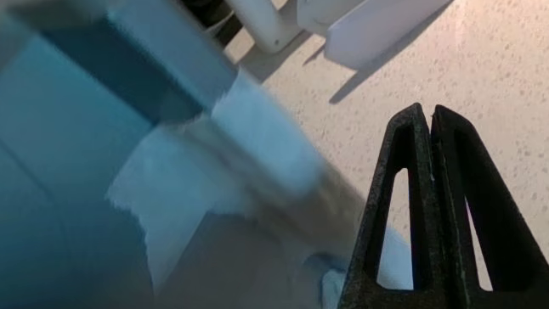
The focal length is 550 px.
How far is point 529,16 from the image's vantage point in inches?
17.40

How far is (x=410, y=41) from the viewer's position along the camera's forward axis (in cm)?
51.3

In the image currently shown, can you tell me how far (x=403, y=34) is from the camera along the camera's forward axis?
521 mm

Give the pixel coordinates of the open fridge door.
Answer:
(33,173)

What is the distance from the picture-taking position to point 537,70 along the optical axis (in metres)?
0.406

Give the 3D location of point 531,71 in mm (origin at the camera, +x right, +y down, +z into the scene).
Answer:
(205, -66, 408)

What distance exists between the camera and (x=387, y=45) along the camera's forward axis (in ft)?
1.718

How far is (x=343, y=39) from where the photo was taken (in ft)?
1.671

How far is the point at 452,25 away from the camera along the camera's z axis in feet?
1.606

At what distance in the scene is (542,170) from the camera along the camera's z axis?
0.354 meters

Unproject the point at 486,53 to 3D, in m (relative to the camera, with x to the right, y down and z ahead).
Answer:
(0.182, -0.087, 0.446)
